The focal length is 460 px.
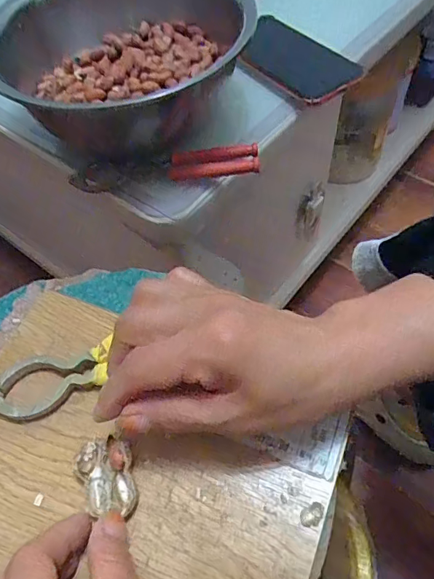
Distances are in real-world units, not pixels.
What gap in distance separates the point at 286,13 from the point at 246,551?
1.14 m

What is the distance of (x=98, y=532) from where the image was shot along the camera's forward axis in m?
0.23

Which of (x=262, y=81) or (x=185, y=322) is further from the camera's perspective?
(x=262, y=81)

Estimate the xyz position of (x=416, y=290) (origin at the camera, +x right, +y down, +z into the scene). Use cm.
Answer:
(10.7, 0.0, 24.9)

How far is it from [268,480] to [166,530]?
61 mm

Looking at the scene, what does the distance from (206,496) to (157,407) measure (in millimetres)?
66

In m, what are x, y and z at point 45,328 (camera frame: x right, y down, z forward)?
(-0.119, 0.027, 0.322)

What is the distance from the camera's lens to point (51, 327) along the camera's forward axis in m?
0.32

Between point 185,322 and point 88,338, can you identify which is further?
point 88,338

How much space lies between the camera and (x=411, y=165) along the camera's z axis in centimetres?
103.1

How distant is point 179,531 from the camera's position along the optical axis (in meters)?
0.25

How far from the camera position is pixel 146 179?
0.40m

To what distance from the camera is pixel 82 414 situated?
0.935ft

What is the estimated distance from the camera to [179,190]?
0.40 metres

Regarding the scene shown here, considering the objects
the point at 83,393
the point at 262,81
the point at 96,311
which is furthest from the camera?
the point at 262,81

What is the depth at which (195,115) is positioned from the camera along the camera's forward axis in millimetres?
432

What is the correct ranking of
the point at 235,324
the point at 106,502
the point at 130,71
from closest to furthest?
the point at 235,324 → the point at 106,502 → the point at 130,71

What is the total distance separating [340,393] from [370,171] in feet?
2.39

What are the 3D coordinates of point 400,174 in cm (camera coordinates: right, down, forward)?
(39.1, -24.4, 98.7)

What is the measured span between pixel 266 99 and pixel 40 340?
31.8cm

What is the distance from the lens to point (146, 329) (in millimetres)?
235

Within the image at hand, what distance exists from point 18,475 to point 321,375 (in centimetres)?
18.4

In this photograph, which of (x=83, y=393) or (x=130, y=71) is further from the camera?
(x=130, y=71)
